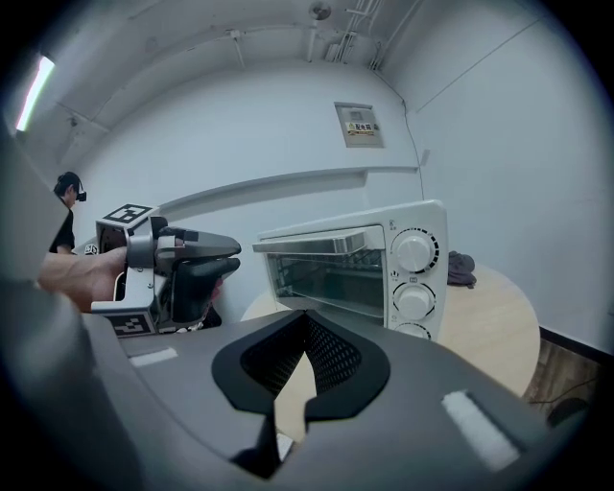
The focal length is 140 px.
Which of the two, the point at (436,280) or the point at (366,176), is further from the camera?
A. the point at (366,176) B. the point at (436,280)
=> A. the point at (366,176)
What's the distance from my viewpoint to the point at (277,188)?
A. 0.7 m B. 1.2 m C. 0.2 m D. 0.4 m
=> B. 1.2 m
Which is nearer to us in this shot, the point at (348,310) or the point at (348,176)?
A. the point at (348,310) B. the point at (348,176)
=> A. the point at (348,310)
Estimate depth: the point at (256,275).
A. 1.3 m B. 5.5 m C. 2.6 m
=> A. 1.3 m
